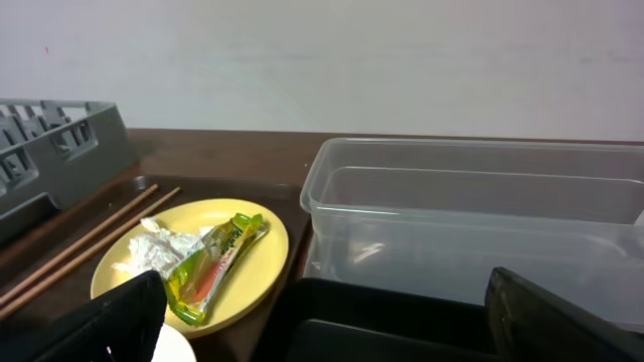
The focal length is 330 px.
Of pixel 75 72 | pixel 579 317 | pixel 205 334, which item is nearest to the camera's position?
pixel 579 317

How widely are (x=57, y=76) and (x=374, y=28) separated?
66.5 cm

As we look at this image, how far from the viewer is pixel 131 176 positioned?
524 mm

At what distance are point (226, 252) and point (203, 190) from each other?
16.4 cm

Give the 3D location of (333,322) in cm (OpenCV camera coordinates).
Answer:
(1.2, 11.9, 27.1)

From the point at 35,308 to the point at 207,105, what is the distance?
1.445 ft

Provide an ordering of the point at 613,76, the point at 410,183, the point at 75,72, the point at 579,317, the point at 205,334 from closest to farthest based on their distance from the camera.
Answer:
1. the point at 579,317
2. the point at 205,334
3. the point at 410,183
4. the point at 613,76
5. the point at 75,72

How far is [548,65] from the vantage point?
1.605 feet

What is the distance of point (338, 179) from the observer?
34.4 centimetres

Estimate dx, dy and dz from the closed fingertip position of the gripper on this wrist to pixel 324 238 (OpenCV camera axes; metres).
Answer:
(0.005, 0.015, 0.180)

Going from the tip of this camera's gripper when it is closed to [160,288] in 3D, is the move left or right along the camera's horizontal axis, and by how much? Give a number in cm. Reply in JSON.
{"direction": "left", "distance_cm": 4.7}

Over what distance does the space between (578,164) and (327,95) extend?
0.39 m

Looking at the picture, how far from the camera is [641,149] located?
288mm

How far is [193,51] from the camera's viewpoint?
0.59m

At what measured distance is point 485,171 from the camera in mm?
331

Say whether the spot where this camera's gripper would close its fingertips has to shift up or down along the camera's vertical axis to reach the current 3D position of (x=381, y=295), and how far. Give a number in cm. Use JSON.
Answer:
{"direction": "down", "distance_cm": 5.3}

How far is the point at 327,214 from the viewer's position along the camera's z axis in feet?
0.82

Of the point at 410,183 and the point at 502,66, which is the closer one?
the point at 410,183

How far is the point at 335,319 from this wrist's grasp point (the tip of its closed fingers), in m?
0.19

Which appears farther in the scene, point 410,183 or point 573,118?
point 573,118

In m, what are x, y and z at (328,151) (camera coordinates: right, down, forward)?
(0.009, -0.028, 0.327)

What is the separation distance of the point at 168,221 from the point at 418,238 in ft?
0.95

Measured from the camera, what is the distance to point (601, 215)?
13.01 inches

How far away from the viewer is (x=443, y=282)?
0.27 m

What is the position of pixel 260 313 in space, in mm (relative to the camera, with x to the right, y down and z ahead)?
(-51, 117, 284)

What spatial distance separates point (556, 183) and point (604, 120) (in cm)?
30.4
